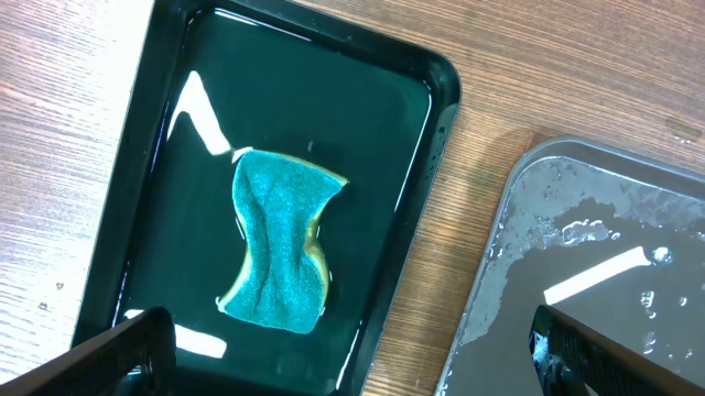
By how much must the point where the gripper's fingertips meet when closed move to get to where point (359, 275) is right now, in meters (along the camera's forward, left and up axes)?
(0.172, -0.006, -0.023)

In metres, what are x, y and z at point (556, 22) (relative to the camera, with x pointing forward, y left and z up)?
(0.257, -0.148, 0.129)

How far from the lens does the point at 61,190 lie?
0.25 m

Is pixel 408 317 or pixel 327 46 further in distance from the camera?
pixel 408 317

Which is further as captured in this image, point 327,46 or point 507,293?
point 507,293

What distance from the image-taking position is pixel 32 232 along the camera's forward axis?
0.814 feet

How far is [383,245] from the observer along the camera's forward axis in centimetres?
26.5

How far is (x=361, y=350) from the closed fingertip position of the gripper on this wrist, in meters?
0.19

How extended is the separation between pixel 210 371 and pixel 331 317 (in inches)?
3.91

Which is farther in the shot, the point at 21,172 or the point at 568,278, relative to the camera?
the point at 568,278

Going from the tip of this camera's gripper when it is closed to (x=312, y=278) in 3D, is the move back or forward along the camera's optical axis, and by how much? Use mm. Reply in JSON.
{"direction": "forward", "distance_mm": 141}

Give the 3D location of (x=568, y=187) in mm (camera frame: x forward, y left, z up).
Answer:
(271, -165, 9)

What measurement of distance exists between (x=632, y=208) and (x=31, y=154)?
17.42 inches

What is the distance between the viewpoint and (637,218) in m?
0.28

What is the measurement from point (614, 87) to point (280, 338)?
0.32m

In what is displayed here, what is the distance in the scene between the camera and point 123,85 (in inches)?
9.49

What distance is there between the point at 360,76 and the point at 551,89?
0.14m

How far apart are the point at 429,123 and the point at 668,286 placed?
0.24 metres

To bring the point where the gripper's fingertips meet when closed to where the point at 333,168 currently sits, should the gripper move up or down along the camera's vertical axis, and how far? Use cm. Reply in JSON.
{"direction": "up", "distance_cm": 5.5}

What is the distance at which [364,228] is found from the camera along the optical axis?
0.26 metres

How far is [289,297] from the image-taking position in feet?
0.77

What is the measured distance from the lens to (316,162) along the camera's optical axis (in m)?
0.25

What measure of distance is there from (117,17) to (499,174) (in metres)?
0.29

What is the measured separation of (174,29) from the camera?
0.740ft

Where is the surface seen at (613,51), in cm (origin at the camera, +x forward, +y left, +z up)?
(26.3, -19.4, 11.0)
